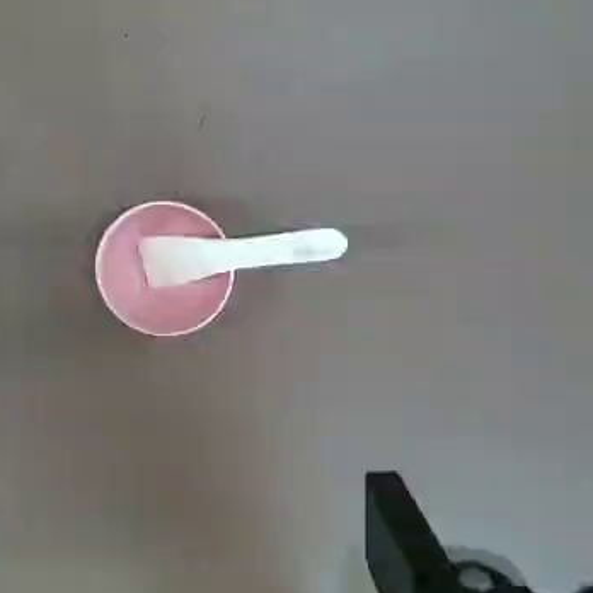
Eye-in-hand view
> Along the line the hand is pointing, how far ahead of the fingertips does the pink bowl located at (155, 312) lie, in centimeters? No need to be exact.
44 centimeters
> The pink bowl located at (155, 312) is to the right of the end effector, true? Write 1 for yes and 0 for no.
0
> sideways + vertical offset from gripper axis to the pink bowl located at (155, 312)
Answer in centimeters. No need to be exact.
left by 5 centimeters; down by 5 centimeters
